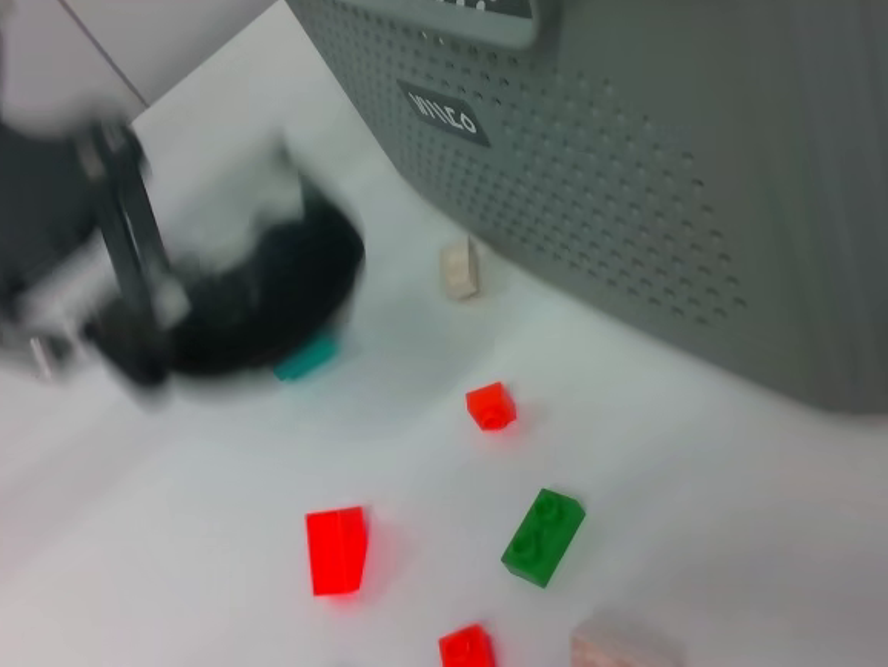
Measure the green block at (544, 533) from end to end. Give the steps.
Real span ≈ 3.3 cm
Edges: (521, 576), (565, 497)
Span in pixels = √((565 − 521)² + (576 − 497)²) = 90 px
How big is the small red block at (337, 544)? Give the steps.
Real span ≈ 3.1 cm
Edges: (334, 511), (342, 593)
Span in pixels = √((342 − 334)² + (593 − 511)²) = 82 px
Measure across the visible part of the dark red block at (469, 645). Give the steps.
Real span ≈ 1.7 cm
Edges: (440, 645), (490, 645)
Span in pixels = 490 − 440 = 50 px
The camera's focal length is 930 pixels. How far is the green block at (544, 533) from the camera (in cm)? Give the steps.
Distance = focal length × real span ÷ span in pixels = 930 × 3.3 ÷ 90 = 34.1 cm
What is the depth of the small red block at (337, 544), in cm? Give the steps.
Distance = focal length × real span ÷ span in pixels = 930 × 3.1 ÷ 82 = 35.2 cm
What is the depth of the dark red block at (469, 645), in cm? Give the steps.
Distance = focal length × real span ÷ span in pixels = 930 × 1.7 ÷ 50 = 31.6 cm
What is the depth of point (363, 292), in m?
0.483
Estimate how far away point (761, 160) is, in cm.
23.3
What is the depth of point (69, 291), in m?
0.629
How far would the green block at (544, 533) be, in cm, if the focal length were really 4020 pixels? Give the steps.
Distance = focal length × real span ÷ span in pixels = 4020 × 3.3 ÷ 90 = 147.4 cm
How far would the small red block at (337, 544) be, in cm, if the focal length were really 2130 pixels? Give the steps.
Distance = focal length × real span ÷ span in pixels = 2130 × 3.1 ÷ 82 = 80.5 cm
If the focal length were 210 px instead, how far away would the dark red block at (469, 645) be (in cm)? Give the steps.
Distance = focal length × real span ÷ span in pixels = 210 × 1.7 ÷ 50 = 7.1 cm
